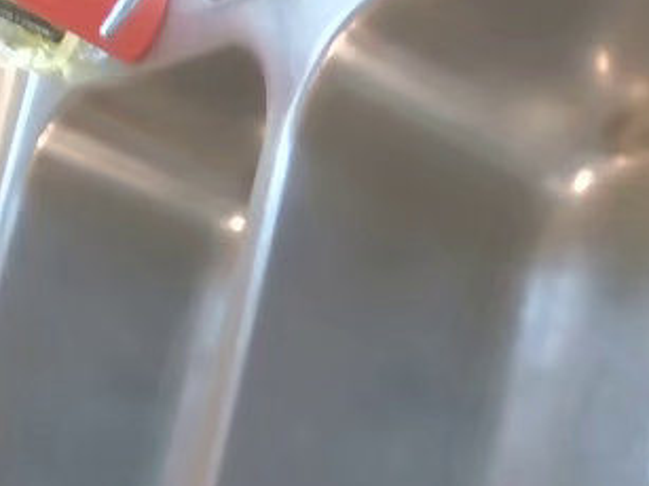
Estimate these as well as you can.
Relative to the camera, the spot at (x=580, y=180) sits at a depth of 65.0cm.
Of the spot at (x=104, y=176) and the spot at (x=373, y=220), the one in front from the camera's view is the spot at (x=373, y=220).
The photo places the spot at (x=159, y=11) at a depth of 78.3cm.
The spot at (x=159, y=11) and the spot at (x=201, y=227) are 18.2cm apart.
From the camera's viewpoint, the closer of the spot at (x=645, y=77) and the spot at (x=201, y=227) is the spot at (x=645, y=77).
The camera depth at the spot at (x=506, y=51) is 60.6cm.
